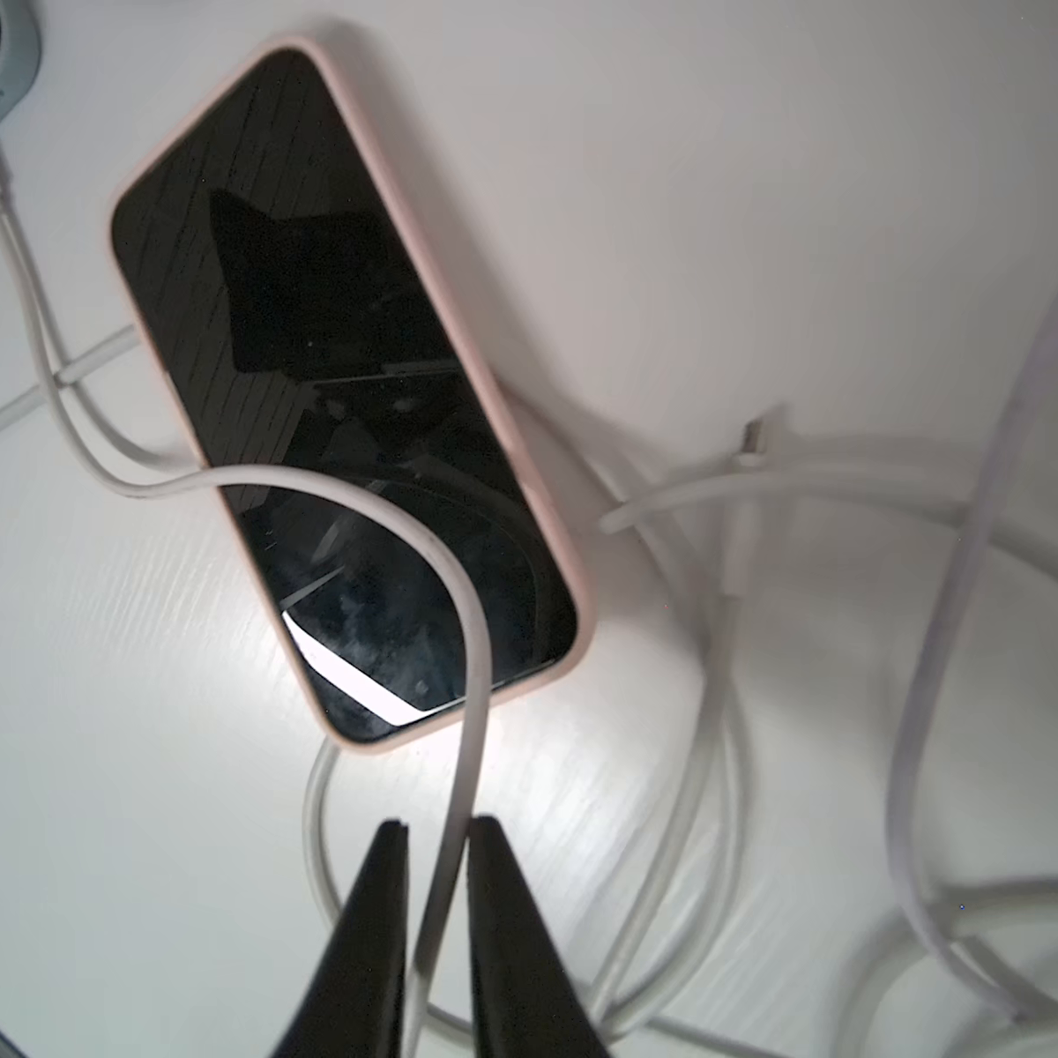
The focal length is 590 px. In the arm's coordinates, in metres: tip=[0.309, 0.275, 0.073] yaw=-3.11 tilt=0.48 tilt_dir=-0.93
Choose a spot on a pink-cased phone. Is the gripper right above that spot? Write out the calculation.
Pink-cased phone: pixel (485, 387)
Spot straight below the gripper: (517, 713)
Error right in the picture ≈ -0.006 m
Error up in the picture ≈ 0.075 m
Picture right, in the arm's axes = (cos(yaw), sin(yaw)) = (cos(-3.11), sin(-3.11)) = (-1.000, -0.032)
Picture up, in the arm's axes = (-sin(yaw), cos(yaw)) = (0.032, -1.000)
Move = error right * picture right + error up * picture up = -0.006 * (-1.000, -0.032) + 0.075 * (0.032, -1.000) = (0.008, -0.075) m
Target = tip + move = (0.309, 0.275) + (0.008, -0.075) = (0.317, 0.200) m
Distance to move = sqrt(0.008^2 + (-0.075)^2) = 0.075 m
Lined up (within 0.02 m)? 0.075 >= 0.02, so no
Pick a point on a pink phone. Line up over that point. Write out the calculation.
Pink phone: pixel (309, 339)
Spot straight below the gripper: (517, 713)
Error right in the picture ≈ -0.051 m
Error up in the picture ≈ 0.088 m
Picture right, in the arm's axes = (cos(yaw), sin(yaw)) = (cos(-3.11), sin(-3.11)) = (-1.000, -0.032)
Picture up, in the arm's axes = (-sin(yaw), cos(yaw)) = (0.032, -1.000)
Move = error right * picture right + error up * picture up = -0.051 * (-1.000, -0.032) + 0.088 * (0.032, -1.000) = (0.054, -0.086) m
Target = tip + move = (0.309, 0.275) + (0.054, -0.086) = (0.363, 0.189) m
Distance to move = sqrt(0.054^2 + (-0.086)^2) = 0.102 m
Lined up to begin with (within 0.02 m)? 0.102 >= 0.02, so no
